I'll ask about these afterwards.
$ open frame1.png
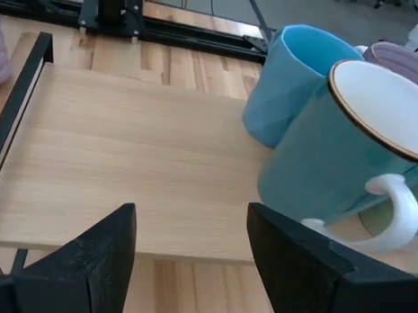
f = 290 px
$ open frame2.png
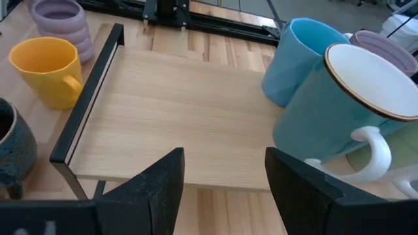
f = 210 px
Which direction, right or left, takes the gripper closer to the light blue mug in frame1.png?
Right.

